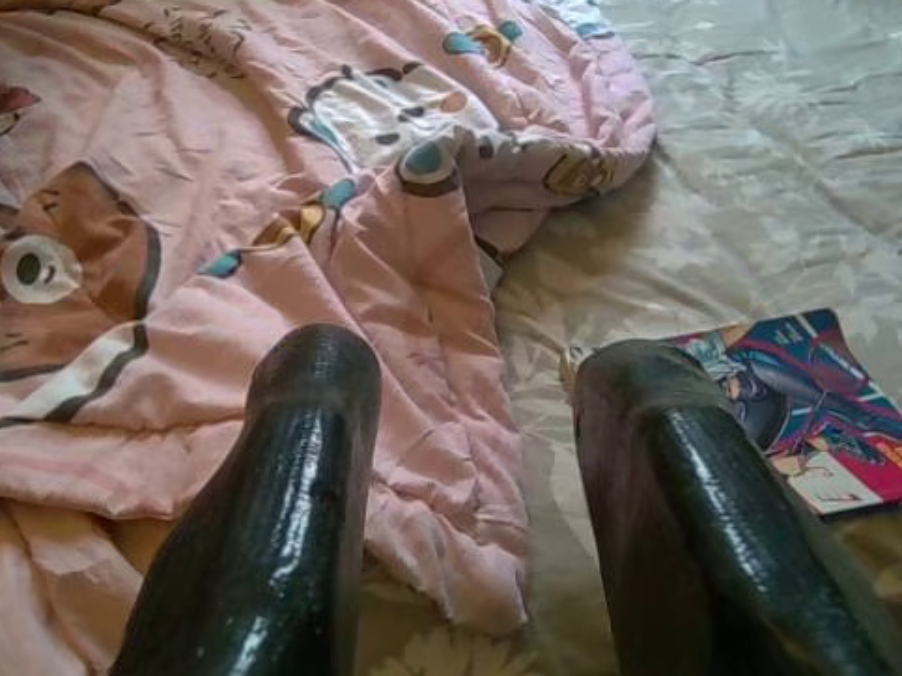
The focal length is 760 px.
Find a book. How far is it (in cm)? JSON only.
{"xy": [813, 408], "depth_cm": 49.3}
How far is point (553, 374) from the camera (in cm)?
50.8
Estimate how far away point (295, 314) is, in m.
0.48
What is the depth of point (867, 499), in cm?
44.9
